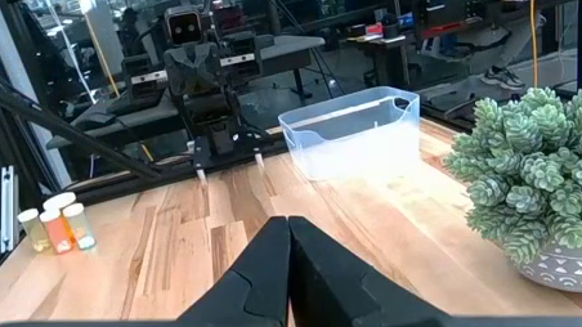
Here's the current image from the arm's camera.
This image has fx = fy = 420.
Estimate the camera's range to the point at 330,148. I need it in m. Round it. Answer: ~0.60m
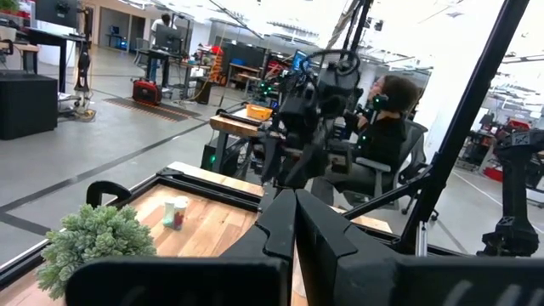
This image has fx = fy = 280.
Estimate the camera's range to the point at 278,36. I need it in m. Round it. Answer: ~4.70m
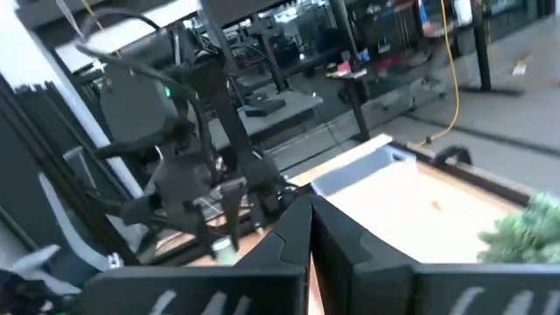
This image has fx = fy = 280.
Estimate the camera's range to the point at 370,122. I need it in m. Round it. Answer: ~3.37m
